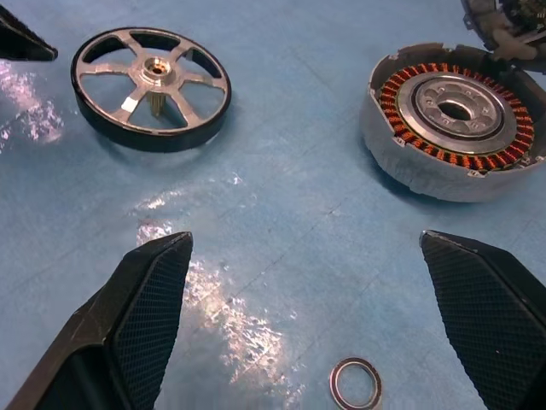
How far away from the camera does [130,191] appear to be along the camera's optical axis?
18.6 cm

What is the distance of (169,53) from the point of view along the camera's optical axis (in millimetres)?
227

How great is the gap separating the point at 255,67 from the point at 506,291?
9.08 inches

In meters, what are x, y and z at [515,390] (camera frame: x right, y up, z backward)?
(0.046, -0.035, -0.063)

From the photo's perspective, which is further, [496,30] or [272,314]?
[496,30]

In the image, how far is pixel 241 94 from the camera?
0.776 feet

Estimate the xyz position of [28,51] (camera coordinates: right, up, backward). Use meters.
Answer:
(-0.110, 0.070, -0.152)

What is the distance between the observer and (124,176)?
19.1 cm

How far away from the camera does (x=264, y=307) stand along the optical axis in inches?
6.32

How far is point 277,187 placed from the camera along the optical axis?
19.7 cm

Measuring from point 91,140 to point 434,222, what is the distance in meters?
0.208

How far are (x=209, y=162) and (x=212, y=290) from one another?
7.8cm

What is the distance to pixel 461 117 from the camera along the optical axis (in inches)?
8.07

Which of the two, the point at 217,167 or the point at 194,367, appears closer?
the point at 194,367

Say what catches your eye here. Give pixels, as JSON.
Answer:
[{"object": "small metal ring", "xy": [355, 383]}]

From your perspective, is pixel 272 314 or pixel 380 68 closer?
pixel 272 314

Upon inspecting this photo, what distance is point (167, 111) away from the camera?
0.213 meters

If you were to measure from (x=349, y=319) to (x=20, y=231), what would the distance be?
0.551ft
